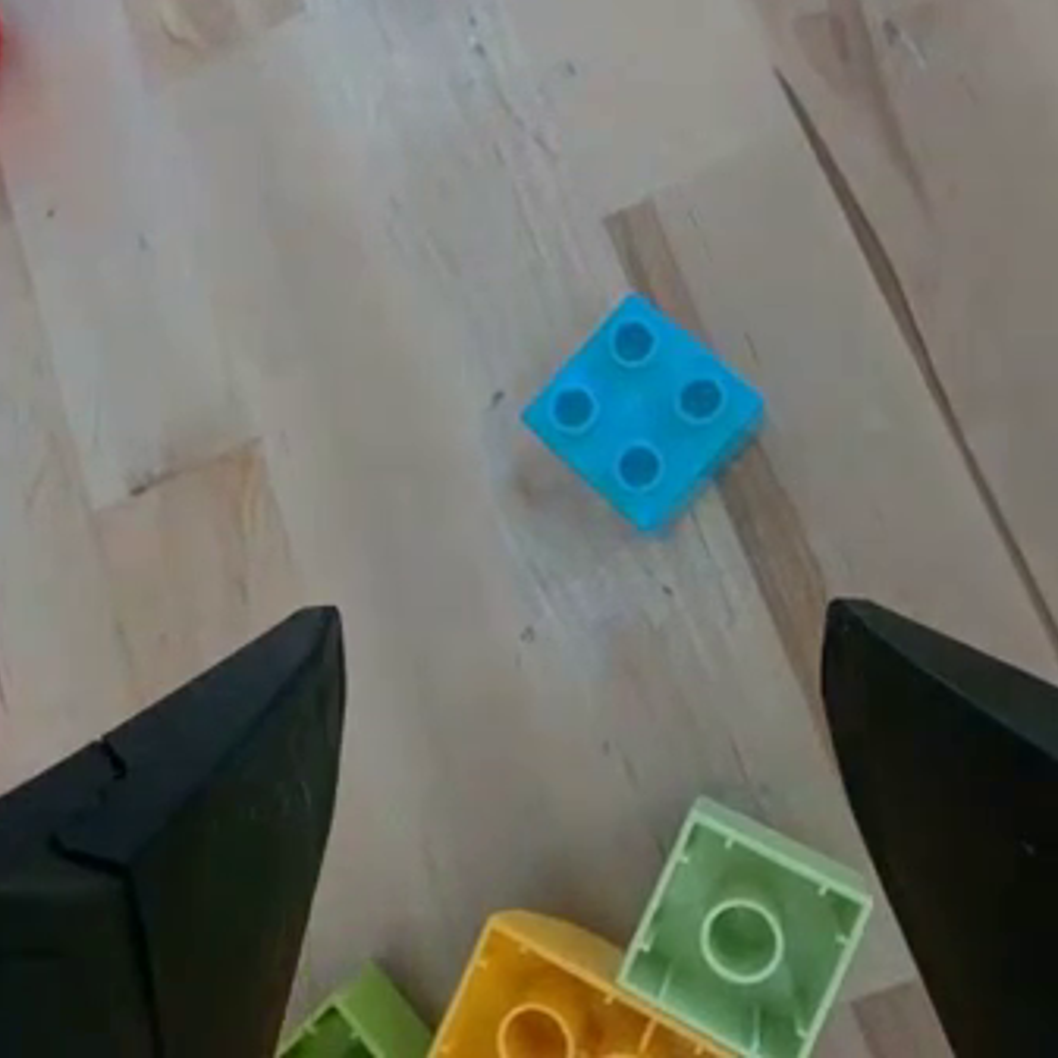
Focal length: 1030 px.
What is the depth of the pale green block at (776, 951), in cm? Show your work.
Actual size ≈ 3.1 cm
Endpoints: (658, 892), (841, 984)
Apparent size = √((841 − 658)² + (984 − 892)²) = 205 px
Distance = focal length × actual size ÷ apparent size = 1030 × 3.1 ÷ 205 = 15.6 cm
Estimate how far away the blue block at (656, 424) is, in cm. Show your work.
Actual size ≈ 3.4 cm
Endpoints: (576, 352), (714, 476)
Apparent size = √((714 − 576)² + (476 − 352)²) = 186 px
Distance = focal length × actual size ÷ apparent size = 1030 × 3.4 ÷ 186 = 18.8 cm
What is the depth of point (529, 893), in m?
0.198
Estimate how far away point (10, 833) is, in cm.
6.2
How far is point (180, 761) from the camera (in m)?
0.071
